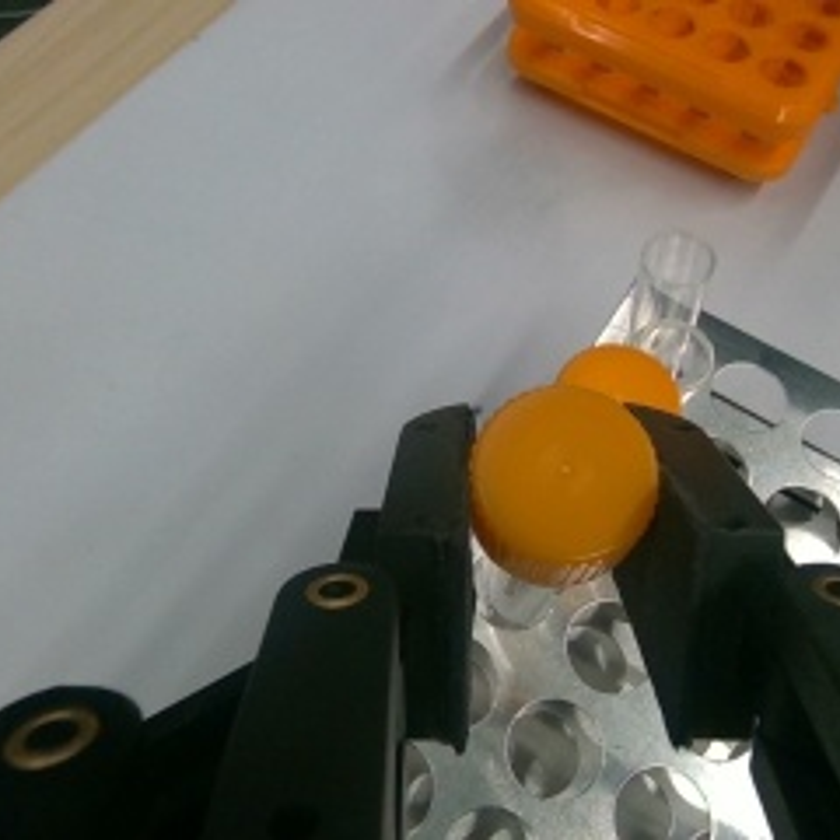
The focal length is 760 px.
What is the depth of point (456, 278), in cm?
28.4
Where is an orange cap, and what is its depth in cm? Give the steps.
Location: (561, 453)
Edge pixels: (563, 386), (563, 586)
Apparent size = 586 − 386 = 200 px
Real size ≈ 2.3 cm
Depth = focal length × real size / apparent size = 760 × 2.3 / 200 = 8.7 cm
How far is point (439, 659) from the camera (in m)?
0.079
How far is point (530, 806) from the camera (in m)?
0.143
